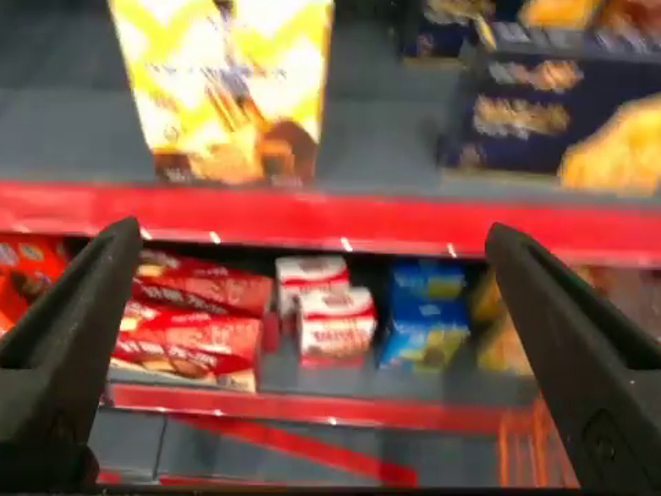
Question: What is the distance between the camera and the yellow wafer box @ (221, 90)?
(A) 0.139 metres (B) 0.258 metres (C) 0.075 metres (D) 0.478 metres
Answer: (B) 0.258 metres

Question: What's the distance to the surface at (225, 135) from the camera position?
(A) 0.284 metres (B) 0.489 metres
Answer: (A) 0.284 metres

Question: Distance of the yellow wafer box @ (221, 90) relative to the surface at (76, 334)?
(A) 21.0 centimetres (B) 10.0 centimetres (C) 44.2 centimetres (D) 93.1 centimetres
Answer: (A) 21.0 centimetres

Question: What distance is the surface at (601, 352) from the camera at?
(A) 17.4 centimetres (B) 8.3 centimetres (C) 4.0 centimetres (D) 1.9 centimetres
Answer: (B) 8.3 centimetres

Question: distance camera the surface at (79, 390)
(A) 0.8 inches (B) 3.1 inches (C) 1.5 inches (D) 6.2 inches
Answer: (B) 3.1 inches

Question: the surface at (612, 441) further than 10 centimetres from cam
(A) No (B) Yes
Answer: (A) No

